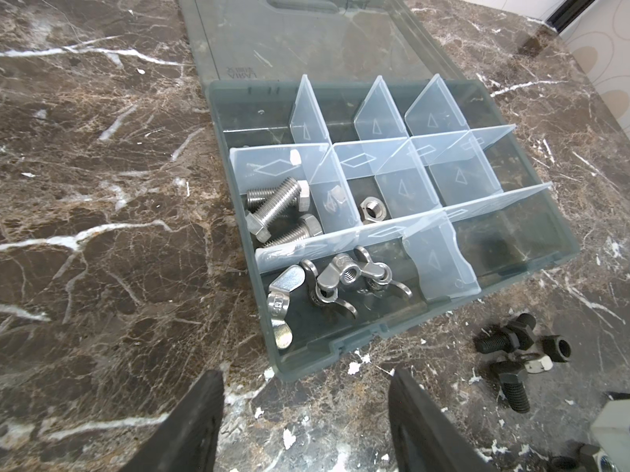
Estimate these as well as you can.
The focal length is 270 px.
Query: If a pan meant to centre the black nut near (558,347) went the right way but far too far, which edge of the view would the black nut near (558,347) drift toward, left or right?
Result: Left
Query: To shift a zoomed-in viewing window from the silver hex nut near (374,209) over to the black nut near (558,347), would the window move right or left?
Result: Right
Query: With the camera's leftward direction counted as positive, is the sideways correction the gripper needs to line up with the silver hex nut near (374,209) positive or negative?
Result: Negative
